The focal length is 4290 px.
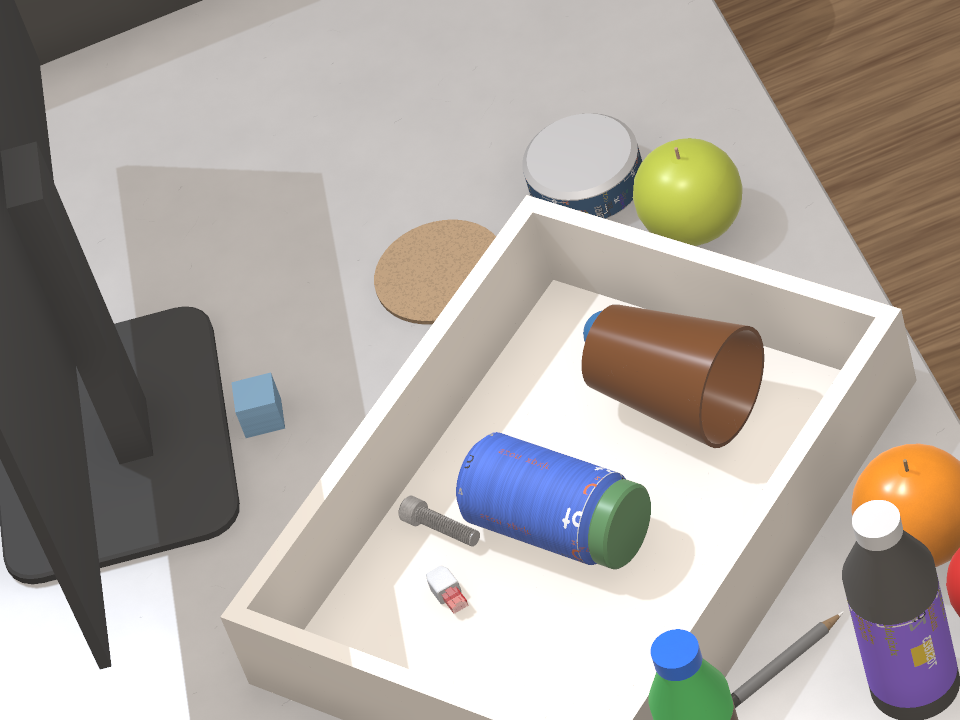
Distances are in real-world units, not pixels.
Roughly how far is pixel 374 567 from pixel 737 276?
1.042 ft

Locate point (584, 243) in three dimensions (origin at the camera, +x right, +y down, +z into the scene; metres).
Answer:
(0.073, -0.082, 3.002)

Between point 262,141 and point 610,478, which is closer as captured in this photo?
point 610,478

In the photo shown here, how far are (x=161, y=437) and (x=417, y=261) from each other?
0.230 meters

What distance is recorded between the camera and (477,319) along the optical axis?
2.984 metres

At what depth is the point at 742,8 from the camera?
423.3 centimetres

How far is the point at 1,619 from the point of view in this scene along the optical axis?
9.740 ft

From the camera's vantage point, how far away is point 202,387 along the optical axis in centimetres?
305.7

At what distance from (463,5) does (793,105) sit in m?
0.918

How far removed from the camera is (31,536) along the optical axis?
2.999 m

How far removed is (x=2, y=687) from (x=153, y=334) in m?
0.311

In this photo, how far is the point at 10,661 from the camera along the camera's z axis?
294.2 cm

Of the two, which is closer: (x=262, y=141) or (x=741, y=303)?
(x=741, y=303)

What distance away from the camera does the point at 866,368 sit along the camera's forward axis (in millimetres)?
2855

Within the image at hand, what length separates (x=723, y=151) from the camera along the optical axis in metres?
3.036

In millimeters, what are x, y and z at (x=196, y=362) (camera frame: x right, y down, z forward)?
(-203, 2, 3074)

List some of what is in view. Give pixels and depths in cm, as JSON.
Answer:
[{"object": "cup", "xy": [677, 369], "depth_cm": 287.8}, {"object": "can", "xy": [584, 164], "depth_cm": 308.3}]

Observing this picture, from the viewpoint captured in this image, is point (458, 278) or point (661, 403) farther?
point (458, 278)
